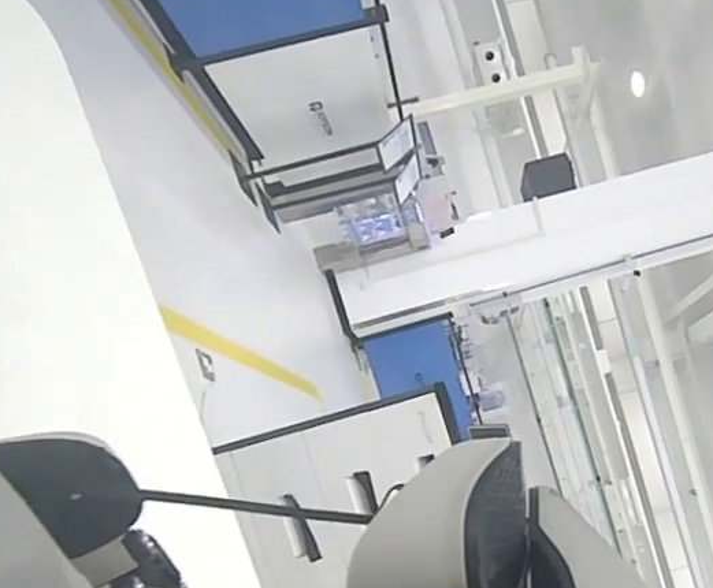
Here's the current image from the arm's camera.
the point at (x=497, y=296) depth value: 454.2cm
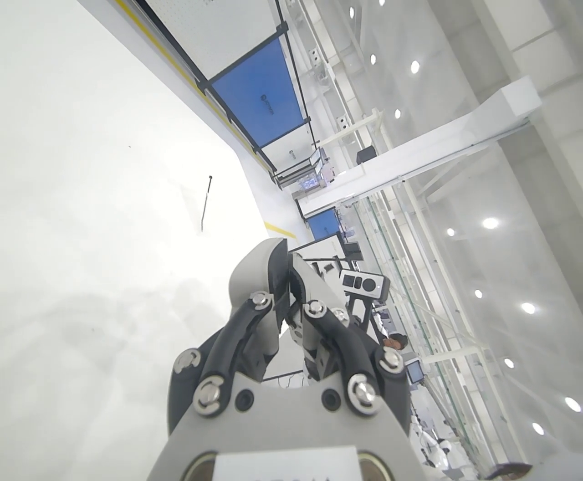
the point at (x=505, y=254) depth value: 306.7cm
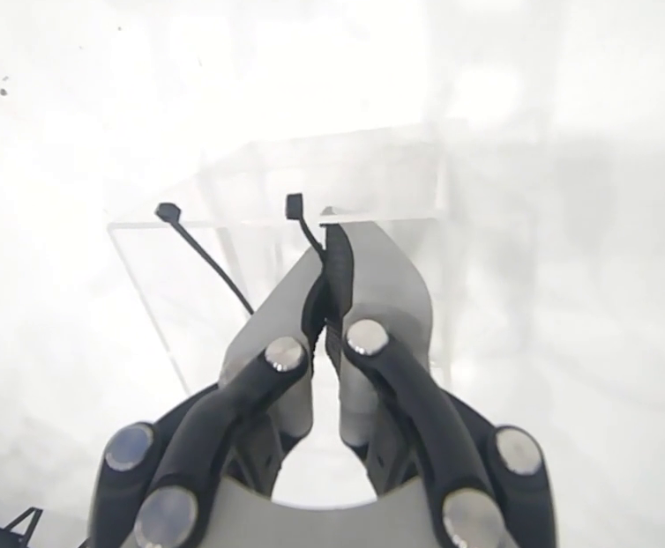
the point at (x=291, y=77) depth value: 11.3cm
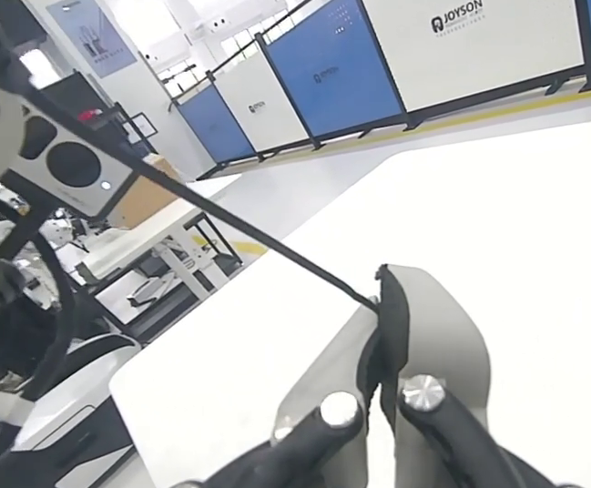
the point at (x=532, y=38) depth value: 217.4cm
